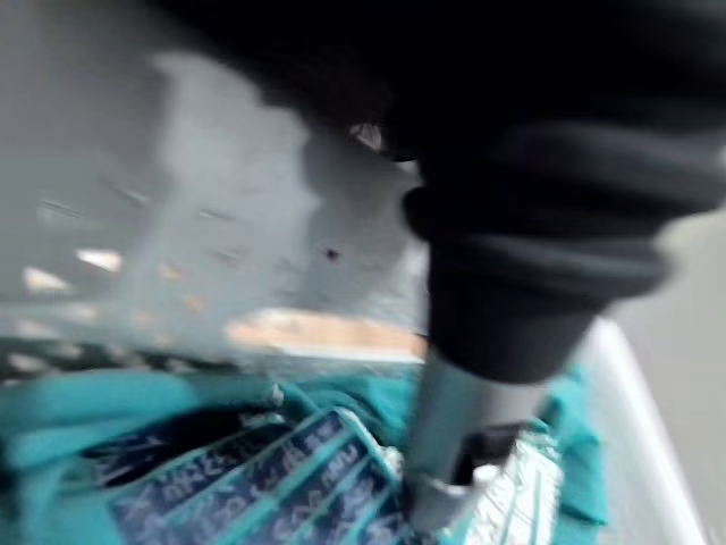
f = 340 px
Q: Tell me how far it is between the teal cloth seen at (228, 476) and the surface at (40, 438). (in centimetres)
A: Around 3.8 centimetres, point to point.
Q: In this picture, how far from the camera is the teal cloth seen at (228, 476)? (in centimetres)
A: The depth is 8.1 centimetres.
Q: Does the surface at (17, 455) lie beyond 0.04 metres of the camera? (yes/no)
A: yes
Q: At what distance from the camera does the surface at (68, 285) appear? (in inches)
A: Roughly 3.3 inches from the viewpoint.
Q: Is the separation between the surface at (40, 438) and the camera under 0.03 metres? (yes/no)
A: no
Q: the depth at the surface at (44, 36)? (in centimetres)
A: Close to 8.7 centimetres.
